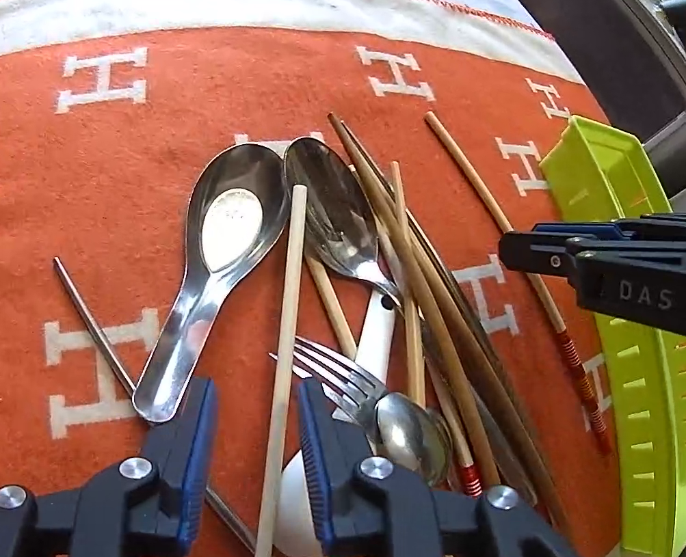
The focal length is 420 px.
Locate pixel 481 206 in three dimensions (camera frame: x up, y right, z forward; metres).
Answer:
(0.040, 0.080, 0.230)

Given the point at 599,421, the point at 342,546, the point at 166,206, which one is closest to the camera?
the point at 342,546

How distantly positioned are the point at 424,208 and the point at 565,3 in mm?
819

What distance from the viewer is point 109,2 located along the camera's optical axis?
190 mm

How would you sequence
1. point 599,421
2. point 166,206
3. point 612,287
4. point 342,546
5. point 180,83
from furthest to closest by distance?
point 599,421, point 180,83, point 166,206, point 612,287, point 342,546

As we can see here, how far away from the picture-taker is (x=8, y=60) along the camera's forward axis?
0.503ft

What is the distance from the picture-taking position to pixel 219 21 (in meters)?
0.211

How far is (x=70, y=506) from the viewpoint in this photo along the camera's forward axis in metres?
0.058

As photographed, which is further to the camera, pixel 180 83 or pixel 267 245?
pixel 180 83

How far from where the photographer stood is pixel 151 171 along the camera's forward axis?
0.165 metres

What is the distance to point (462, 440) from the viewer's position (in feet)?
0.557

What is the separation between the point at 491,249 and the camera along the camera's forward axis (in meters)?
0.222

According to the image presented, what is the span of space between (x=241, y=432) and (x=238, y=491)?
0.023 metres

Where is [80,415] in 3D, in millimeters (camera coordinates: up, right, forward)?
(-51, -92, 124)

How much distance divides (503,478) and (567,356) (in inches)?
3.33

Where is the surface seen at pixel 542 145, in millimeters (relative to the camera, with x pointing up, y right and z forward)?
(97, 155, 283)

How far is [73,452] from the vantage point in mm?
118

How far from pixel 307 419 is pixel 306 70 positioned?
19.5cm

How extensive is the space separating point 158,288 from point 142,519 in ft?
0.348

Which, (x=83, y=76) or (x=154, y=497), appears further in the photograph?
(x=83, y=76)

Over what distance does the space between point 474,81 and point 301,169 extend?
189mm

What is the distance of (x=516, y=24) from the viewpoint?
363 millimetres

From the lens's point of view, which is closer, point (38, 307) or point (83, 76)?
point (38, 307)
